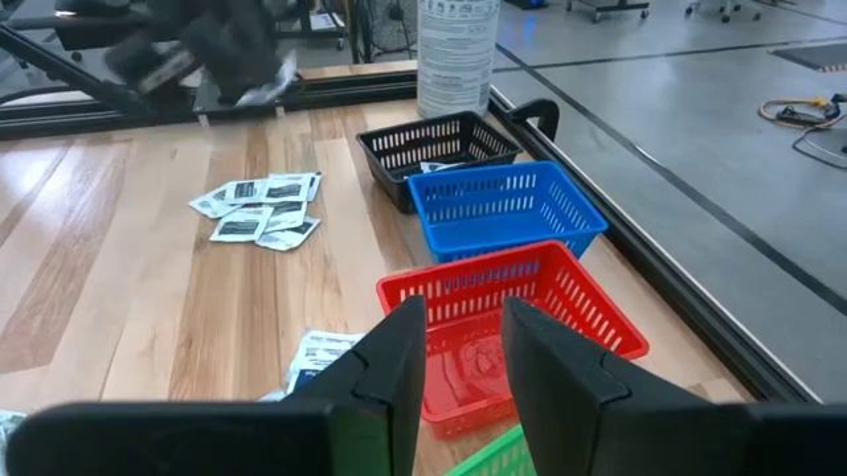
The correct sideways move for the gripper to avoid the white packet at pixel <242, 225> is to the right.
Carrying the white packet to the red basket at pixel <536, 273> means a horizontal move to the right in the frame.
